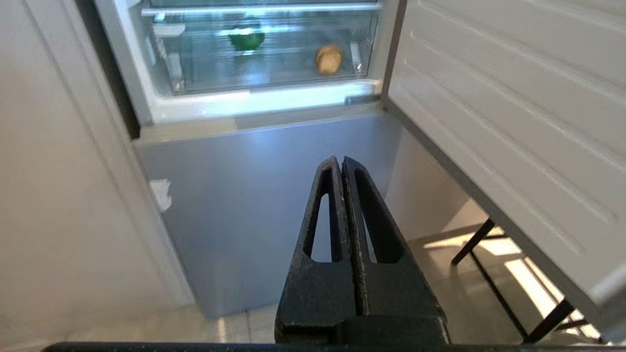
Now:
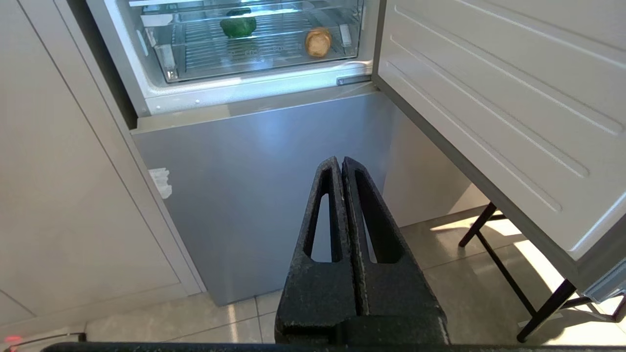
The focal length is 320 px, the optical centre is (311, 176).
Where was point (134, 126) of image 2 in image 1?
[136, 135]
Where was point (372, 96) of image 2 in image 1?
[379, 116]
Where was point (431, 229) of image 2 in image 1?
[424, 246]
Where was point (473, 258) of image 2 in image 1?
[464, 277]
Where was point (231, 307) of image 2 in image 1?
[221, 320]
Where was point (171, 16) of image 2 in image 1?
[182, 27]
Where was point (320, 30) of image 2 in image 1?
[332, 48]
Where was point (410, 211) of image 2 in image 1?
[405, 228]
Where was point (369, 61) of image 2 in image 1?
[379, 81]
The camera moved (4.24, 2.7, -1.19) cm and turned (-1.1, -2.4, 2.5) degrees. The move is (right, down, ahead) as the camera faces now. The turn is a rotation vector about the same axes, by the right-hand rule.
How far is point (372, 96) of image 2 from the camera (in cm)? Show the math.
Match in image 1: (379, 116)
Lens distortion: small
With the camera's turn undone = (379, 116) rotated by (1.1, 2.4, -2.5) degrees = (391, 106)
Parallax in x = 391 - 372 = 19 px
Pixels from centre = 391 - 311 = 80 px
Depth = (focal length * move right - pixels from centre * move ahead) / parallax = (320 * 4.24 - 80 * (-1.19)) / 19 = (1356.8 - (-95.2)) / 19 = 1452 / 19 = 76.4 cm
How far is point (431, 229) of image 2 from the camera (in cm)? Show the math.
Match in image 1: (424, 246)
Lens distortion: small
With the camera's turn undone = (424, 246) rotated by (1.1, 2.4, -2.5) degrees = (442, 235)
Parallax in x = 442 - 431 = 11 px
Pixels from centre = 442 - 311 = 131 px
Depth = (focal length * move right - pixels from centre * move ahead) / parallax = (320 * 4.24 - 131 * (-1.19)) / 11 = (1356.8 - (-155.89)) / 11 = 1512.69 / 11 = 137.5 cm
